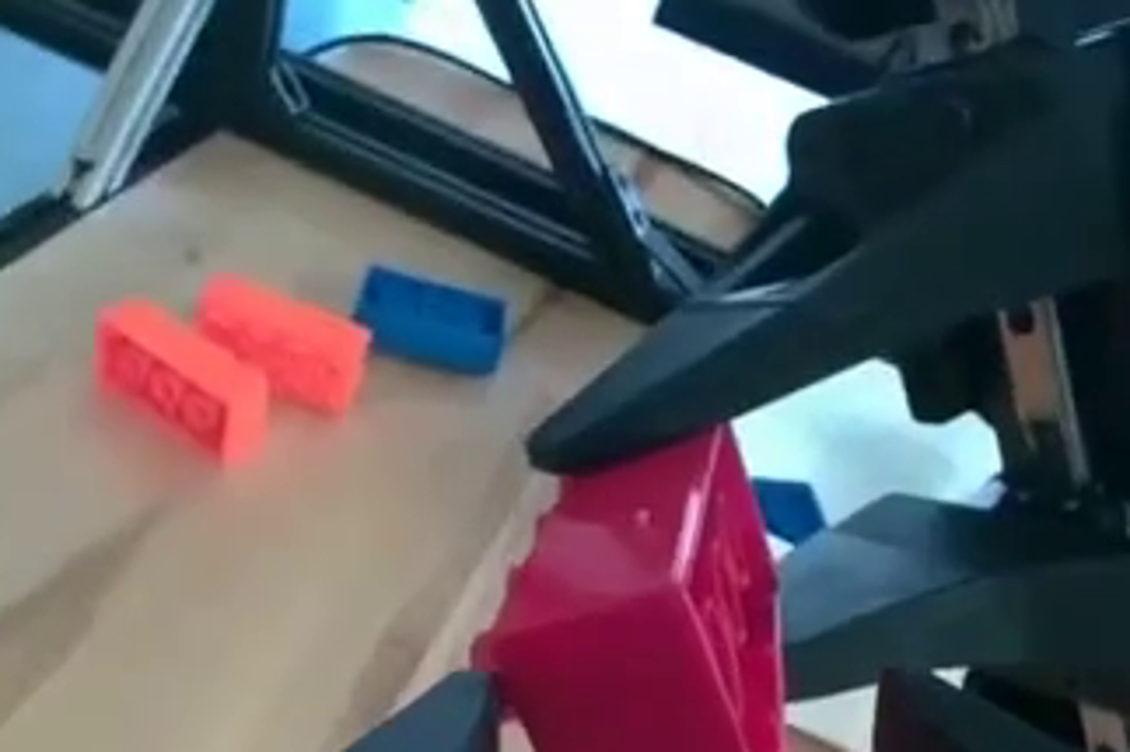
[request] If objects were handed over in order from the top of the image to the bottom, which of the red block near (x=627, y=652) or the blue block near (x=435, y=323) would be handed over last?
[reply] The red block.
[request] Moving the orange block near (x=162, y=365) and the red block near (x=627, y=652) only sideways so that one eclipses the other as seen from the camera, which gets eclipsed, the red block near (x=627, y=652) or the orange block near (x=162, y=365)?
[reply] The orange block.
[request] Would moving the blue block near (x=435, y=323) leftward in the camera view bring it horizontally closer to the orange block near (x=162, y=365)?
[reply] Yes.
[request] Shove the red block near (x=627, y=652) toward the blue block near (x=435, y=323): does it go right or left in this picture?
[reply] Left.
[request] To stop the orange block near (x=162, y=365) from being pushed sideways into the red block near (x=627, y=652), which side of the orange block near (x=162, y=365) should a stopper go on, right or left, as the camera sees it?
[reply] Right.
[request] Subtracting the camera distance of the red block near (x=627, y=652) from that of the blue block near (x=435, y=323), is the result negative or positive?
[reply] Positive.
